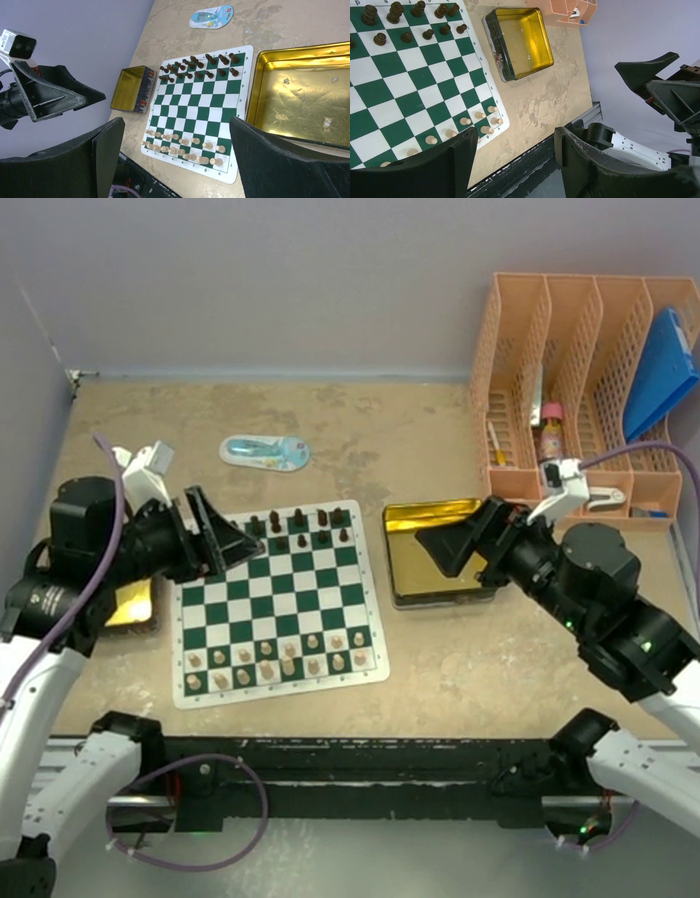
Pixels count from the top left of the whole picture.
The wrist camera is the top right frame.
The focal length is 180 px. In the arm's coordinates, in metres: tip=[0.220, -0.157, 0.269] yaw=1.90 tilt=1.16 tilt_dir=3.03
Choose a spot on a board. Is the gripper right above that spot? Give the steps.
Board: at (412, 82)
Going straight down, the gripper lands at: (426, 127)
Gap right in the picture ≈ -0.032 m
Gap up in the picture ≈ 0.081 m
Picture right, in the arm's axes = (cos(yaw), sin(yaw)) = (cos(1.90), sin(1.90)) = (-0.323, 0.946)
Picture up, in the arm's axes = (-sin(yaw), cos(yaw)) = (-0.946, -0.323)
Move = gap right × picture right + gap up × picture up = -0.032 × (-0.323, 0.946) + 0.081 × (-0.946, -0.323) = (-0.066, -0.056) m
Goal = tip + move = (0.220, -0.157) + (-0.066, -0.056) = (0.154, -0.213) m
Distance to move = √((-0.066)² + (-0.056)²) = 0.087 m
Lined up (within 0.02 m)? 0.087 ≥ 0.02, so no
